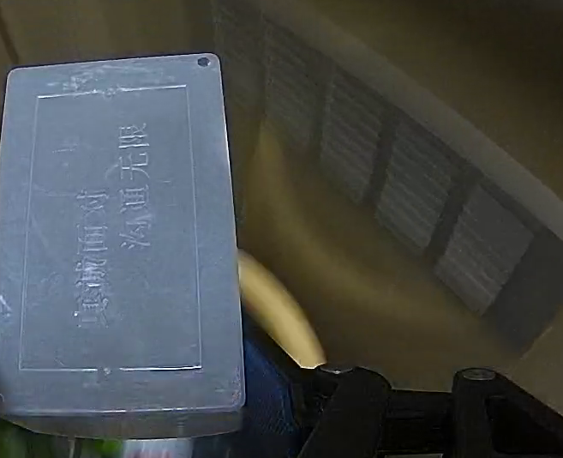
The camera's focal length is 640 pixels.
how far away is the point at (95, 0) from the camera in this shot Approx. 14.9 in.
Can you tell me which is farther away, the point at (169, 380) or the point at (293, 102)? The point at (293, 102).
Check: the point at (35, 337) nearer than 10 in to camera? Yep.
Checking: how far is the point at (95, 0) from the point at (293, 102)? Approx. 7.1 in.
